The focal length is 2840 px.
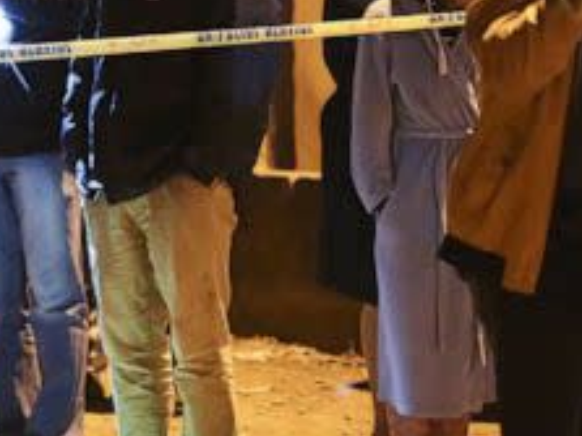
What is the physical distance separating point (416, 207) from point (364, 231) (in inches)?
25.5

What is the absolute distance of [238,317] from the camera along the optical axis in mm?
13781

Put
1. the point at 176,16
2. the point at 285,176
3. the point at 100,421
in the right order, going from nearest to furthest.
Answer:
the point at 176,16, the point at 100,421, the point at 285,176

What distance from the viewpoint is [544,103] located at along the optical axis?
6621mm

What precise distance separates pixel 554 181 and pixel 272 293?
7009 millimetres

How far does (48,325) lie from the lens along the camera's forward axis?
979 centimetres

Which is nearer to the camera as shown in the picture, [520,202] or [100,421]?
[520,202]

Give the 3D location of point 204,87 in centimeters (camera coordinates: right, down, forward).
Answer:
(-26, -40, 868)

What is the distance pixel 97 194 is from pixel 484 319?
7.45 feet

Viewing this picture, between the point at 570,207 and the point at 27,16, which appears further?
the point at 27,16

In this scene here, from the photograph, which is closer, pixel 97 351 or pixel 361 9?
pixel 361 9

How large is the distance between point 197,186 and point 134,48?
47 cm

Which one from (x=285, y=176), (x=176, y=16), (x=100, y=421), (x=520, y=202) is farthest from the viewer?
(x=285, y=176)

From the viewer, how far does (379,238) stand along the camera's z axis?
31.7 ft

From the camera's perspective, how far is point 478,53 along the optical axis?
22.0 ft

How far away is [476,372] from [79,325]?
4.53 feet

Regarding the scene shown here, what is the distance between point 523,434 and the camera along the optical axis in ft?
22.0

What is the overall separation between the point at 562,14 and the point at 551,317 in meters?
0.72

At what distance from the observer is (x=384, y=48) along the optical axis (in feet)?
31.1

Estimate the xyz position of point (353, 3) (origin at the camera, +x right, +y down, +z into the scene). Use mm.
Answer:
(221, -753, 10000)

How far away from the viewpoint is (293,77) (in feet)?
44.9

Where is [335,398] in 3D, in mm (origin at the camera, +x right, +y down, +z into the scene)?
(189, 767, 12117)

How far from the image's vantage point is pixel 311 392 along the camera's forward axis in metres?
12.3
